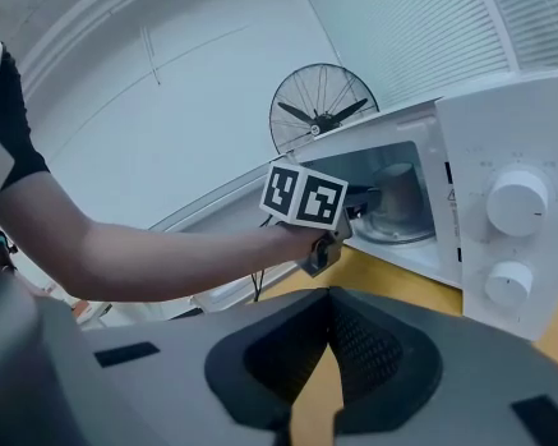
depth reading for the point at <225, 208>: 406 mm
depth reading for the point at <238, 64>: 1273 mm
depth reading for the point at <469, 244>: 113 mm
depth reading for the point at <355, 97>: 883 mm
